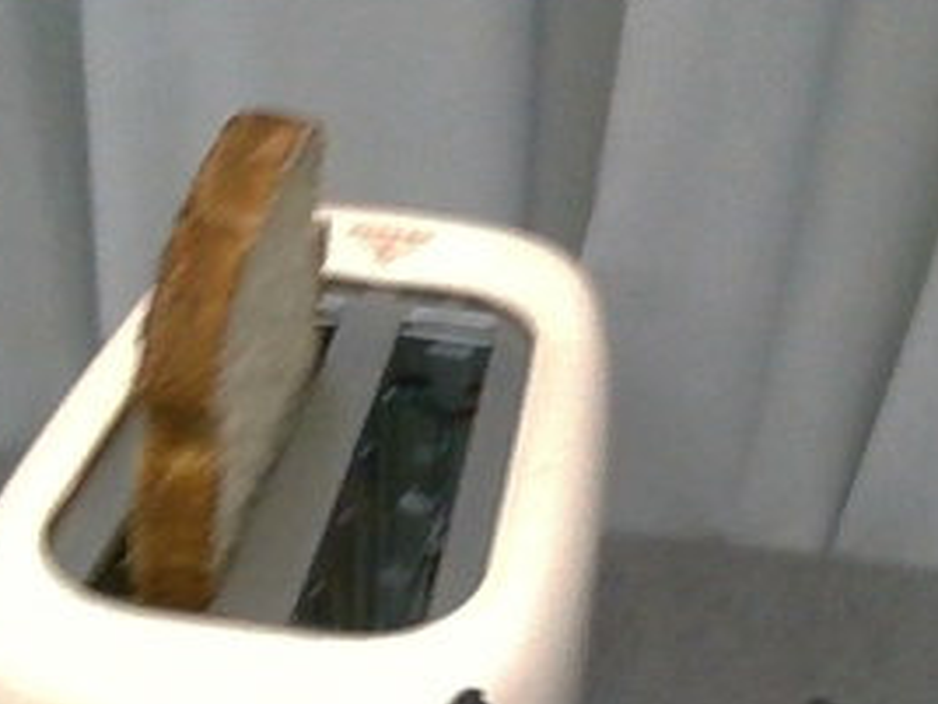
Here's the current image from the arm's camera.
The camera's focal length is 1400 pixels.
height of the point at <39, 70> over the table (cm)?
16.3 cm

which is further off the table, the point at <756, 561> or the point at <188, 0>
the point at <188, 0>

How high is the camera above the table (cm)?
34.0 cm

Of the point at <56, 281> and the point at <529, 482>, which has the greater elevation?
the point at <529, 482>

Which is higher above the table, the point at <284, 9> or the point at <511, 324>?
the point at <284, 9>

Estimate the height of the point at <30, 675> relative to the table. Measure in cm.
15.7 cm

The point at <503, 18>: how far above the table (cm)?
20.1 cm

